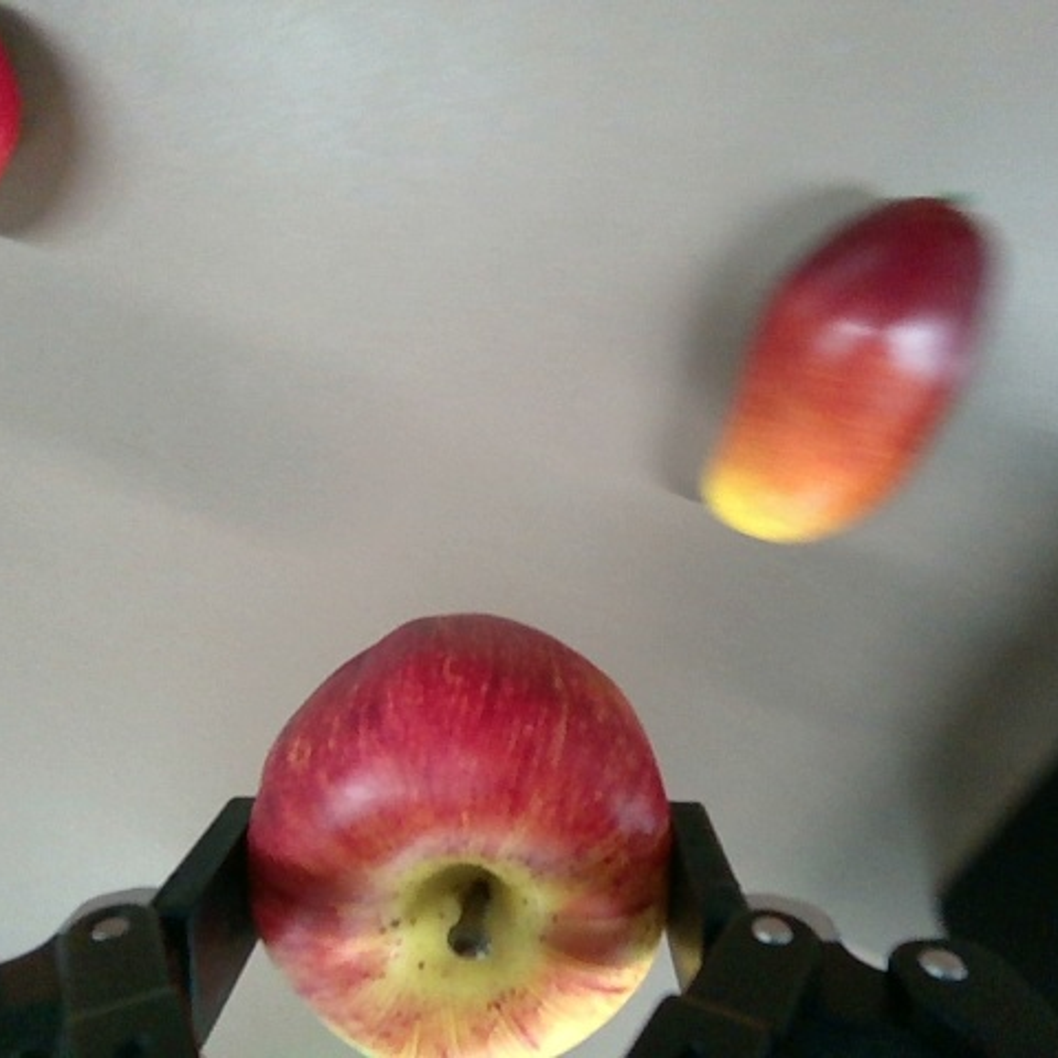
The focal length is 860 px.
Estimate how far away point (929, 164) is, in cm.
28.7
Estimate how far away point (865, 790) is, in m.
0.378
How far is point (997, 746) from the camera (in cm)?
36.3
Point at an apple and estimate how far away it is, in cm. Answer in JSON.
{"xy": [459, 827], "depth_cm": 12.5}
